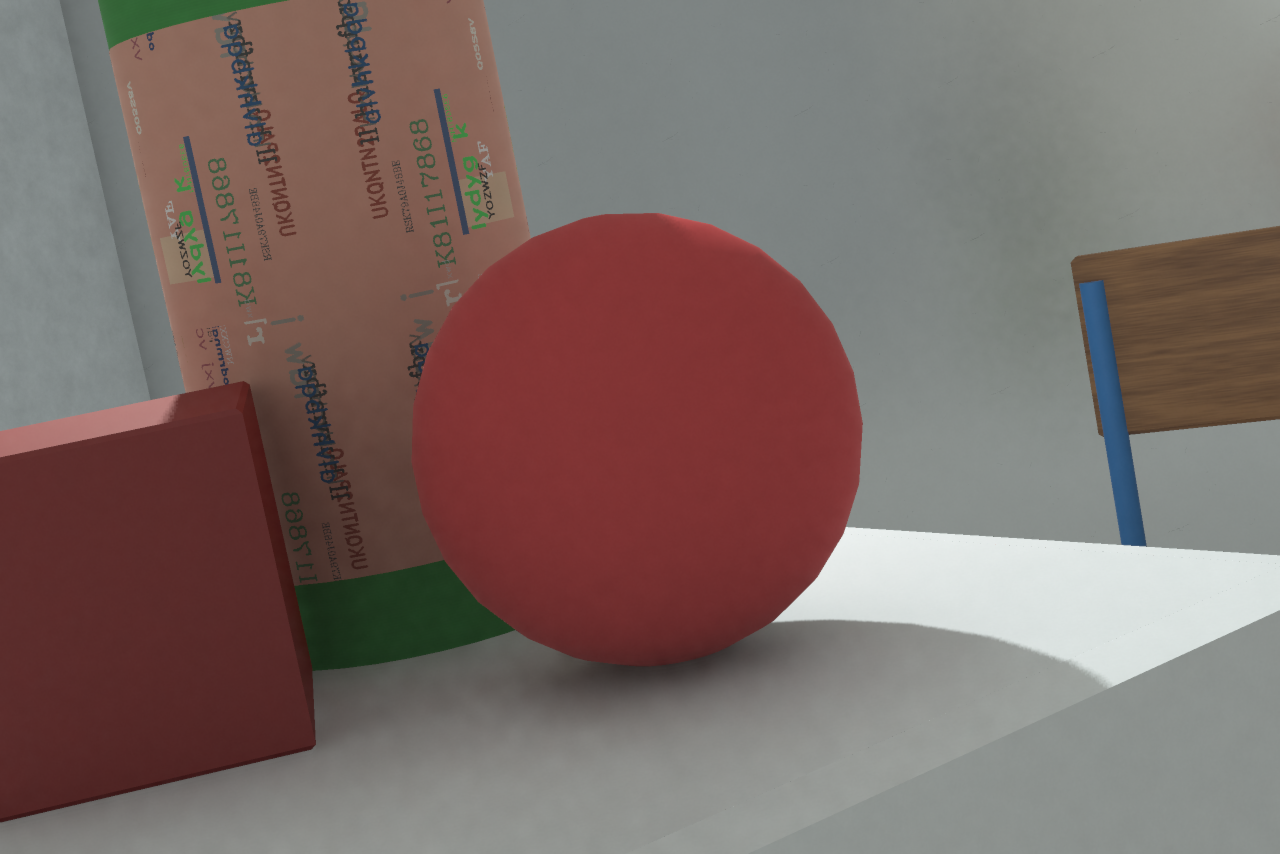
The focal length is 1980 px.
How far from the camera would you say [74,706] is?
0.278 meters

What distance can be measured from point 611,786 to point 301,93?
133 mm

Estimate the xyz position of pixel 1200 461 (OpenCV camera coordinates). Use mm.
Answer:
(1050, 65, 3717)

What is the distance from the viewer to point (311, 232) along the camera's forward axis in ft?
1.053

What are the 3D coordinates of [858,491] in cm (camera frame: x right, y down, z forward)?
(44.6, 13.2, 404.5)

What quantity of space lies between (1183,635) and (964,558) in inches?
2.77

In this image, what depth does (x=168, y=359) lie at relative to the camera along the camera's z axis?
4.791 meters

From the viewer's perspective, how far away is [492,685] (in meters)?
0.302

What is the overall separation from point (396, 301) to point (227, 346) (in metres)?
0.030

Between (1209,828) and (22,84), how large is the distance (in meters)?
4.655

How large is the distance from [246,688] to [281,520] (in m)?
0.054

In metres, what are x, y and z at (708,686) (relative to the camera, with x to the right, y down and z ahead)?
(0.010, 0.036, 0.279)

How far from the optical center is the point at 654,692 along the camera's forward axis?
11.06 inches

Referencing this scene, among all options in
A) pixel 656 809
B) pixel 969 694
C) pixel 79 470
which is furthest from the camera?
pixel 79 470

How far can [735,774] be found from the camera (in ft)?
0.781

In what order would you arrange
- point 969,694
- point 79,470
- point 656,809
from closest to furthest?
point 656,809, point 969,694, point 79,470

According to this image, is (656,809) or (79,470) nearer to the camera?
(656,809)

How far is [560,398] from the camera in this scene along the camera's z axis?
26.3 centimetres

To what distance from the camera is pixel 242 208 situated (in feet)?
1.056

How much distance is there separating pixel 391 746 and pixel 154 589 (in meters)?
0.040

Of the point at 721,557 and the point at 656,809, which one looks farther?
the point at 721,557

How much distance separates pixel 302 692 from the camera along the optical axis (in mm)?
284
